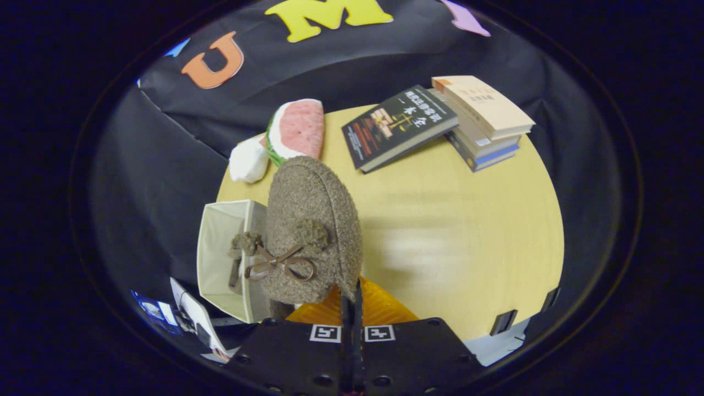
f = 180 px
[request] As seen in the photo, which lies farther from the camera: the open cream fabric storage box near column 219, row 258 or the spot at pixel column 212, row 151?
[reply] The spot at pixel column 212, row 151
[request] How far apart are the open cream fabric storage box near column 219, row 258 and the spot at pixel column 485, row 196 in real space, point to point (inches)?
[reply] 26.3 inches
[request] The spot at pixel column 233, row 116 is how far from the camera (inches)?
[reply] 23.6 inches
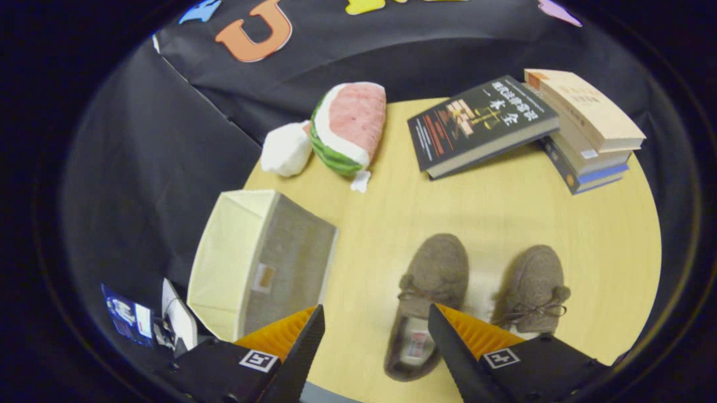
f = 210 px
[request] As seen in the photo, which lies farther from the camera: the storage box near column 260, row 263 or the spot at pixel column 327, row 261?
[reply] The spot at pixel column 327, row 261
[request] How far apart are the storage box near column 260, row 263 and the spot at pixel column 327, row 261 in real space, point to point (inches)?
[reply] 5.7 inches
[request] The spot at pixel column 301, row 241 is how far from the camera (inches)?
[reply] 12.8 inches
